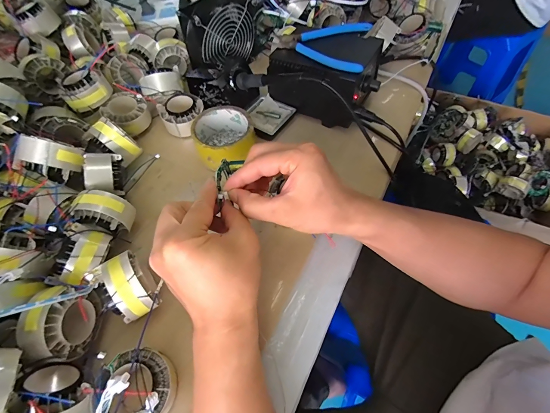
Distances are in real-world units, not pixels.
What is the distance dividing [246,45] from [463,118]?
0.69m

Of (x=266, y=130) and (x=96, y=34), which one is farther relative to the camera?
(x=96, y=34)

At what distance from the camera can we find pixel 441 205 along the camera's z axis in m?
0.61

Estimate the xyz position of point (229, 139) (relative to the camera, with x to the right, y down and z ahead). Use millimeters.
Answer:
(-70, -103, 449)

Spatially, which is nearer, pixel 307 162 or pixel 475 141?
pixel 307 162

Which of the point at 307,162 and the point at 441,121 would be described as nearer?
the point at 307,162

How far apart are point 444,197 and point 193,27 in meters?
0.56

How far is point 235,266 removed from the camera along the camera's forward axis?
231 mm

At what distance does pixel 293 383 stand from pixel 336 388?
625 millimetres

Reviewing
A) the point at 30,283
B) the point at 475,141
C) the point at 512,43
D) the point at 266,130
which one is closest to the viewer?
the point at 30,283

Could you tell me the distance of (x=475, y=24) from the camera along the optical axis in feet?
3.51

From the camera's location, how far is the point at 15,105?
366 millimetres

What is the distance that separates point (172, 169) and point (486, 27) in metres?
1.27

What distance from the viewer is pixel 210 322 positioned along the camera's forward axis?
22.5 centimetres

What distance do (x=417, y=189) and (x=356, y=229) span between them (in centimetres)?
39.7

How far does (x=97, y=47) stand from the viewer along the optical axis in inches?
21.55

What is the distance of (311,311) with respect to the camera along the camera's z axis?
32.2 centimetres

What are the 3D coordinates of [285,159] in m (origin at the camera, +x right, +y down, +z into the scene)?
(0.010, -0.043, 0.267)

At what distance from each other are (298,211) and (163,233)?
0.12 m

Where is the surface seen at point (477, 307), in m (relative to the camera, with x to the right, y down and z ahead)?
(0.240, 0.119, 0.349)

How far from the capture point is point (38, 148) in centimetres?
32.7

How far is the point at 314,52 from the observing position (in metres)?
0.41

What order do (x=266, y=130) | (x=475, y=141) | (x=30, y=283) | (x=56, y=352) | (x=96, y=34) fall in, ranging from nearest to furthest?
(x=56, y=352) → (x=30, y=283) → (x=266, y=130) → (x=96, y=34) → (x=475, y=141)
